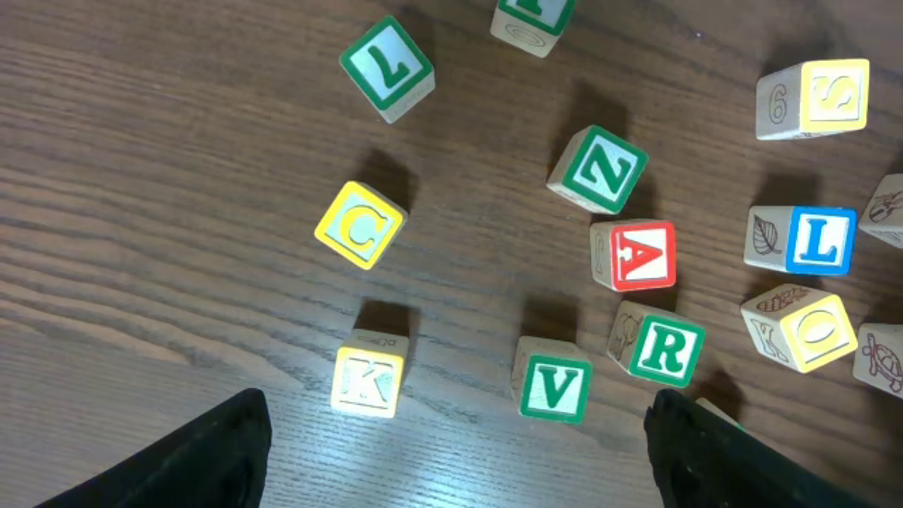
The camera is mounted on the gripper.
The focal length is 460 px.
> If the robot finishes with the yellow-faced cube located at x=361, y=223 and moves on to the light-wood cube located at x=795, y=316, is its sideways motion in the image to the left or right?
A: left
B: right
B
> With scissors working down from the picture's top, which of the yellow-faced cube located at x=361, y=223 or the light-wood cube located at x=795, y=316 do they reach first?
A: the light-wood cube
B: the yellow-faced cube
B
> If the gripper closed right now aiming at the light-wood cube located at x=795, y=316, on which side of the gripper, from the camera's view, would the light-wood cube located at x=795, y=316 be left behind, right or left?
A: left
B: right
B
